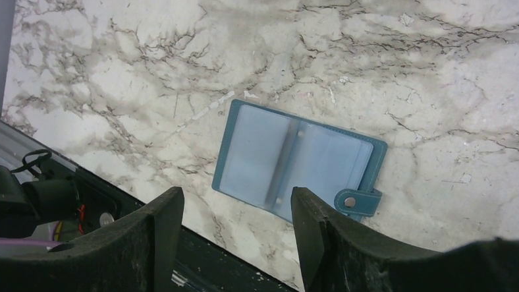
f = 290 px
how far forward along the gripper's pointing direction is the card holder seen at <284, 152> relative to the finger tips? 10.2 cm.
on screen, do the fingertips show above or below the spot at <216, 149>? Below.
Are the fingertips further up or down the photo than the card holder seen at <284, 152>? Down.
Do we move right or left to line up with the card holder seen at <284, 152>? Right.
